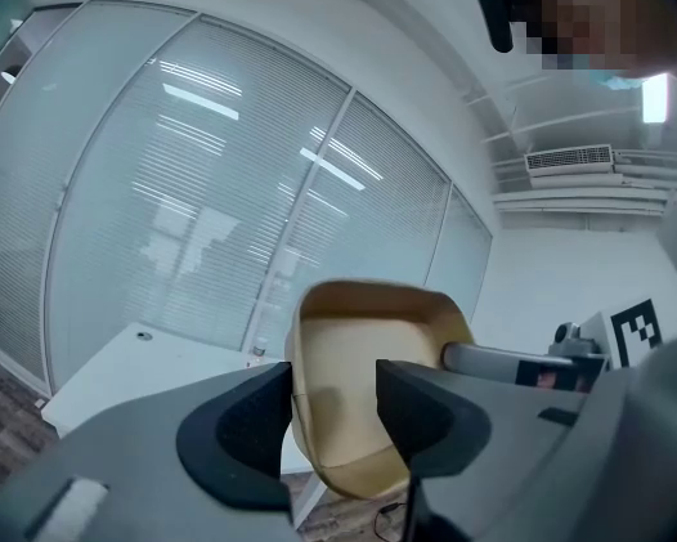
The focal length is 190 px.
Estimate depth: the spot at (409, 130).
116.3 cm
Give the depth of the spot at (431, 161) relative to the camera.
131.4 cm
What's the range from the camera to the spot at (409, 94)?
115.1 cm
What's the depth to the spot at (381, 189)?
112.8 cm
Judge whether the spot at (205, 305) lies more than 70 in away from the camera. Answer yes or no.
no
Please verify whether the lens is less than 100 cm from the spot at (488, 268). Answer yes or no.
no
